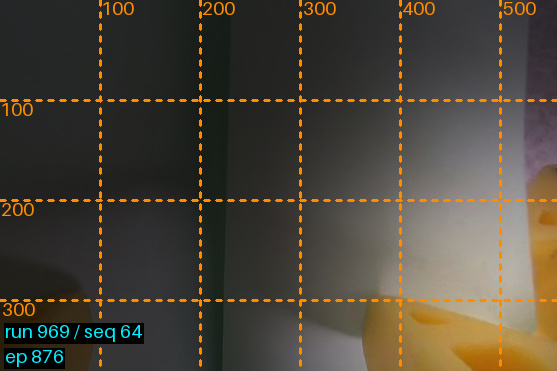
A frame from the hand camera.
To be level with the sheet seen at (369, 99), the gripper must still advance 1.5 cm.
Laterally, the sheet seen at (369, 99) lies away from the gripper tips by 2.7 cm right.
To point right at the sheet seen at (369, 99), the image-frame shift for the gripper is up.
